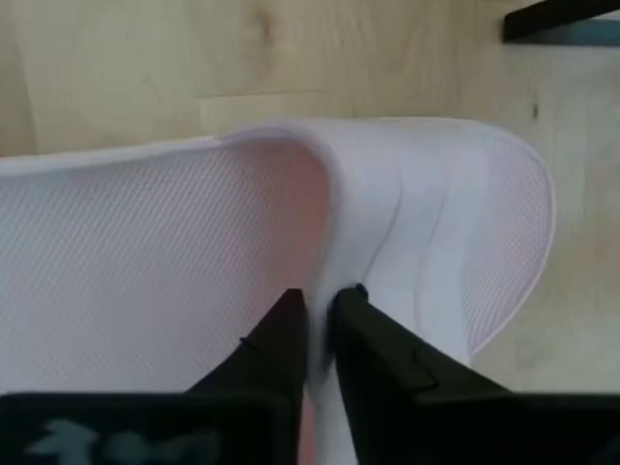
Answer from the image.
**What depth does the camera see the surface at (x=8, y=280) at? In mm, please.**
Its depth is about 101 mm.

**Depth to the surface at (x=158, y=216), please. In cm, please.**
Around 11.6 cm.

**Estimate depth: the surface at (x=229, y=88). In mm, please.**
Close to 132 mm.

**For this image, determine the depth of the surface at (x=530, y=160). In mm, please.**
About 185 mm from the camera.

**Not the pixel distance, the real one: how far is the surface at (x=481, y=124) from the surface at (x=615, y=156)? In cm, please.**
That's roughly 9.4 cm.

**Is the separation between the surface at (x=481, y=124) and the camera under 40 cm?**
Yes.

